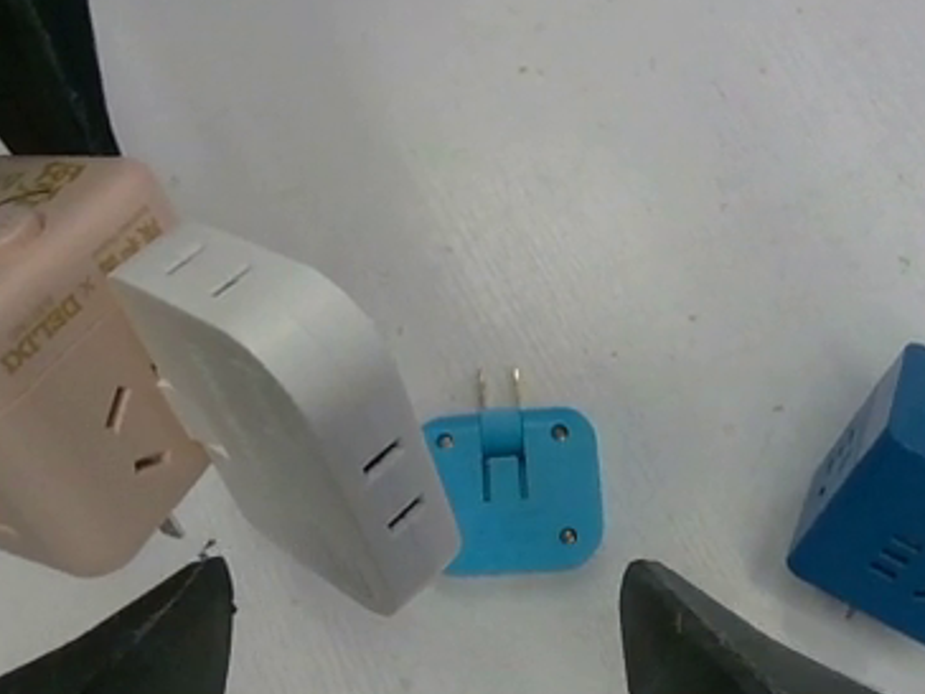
**Question:** Seen from behind a backlit sign showing this photo, does the blue plug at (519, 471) appear to the right or left of the white adapter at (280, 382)?
**Answer:** left

**Question:** If the image were flipped only top to bottom, which side of the blue plug would the white adapter be on, left or right?
**Answer:** left

**Question:** Making a collage where they overlap and the real depth order is kept, which of the white adapter or the blue plug goes behind?
**Answer:** the blue plug

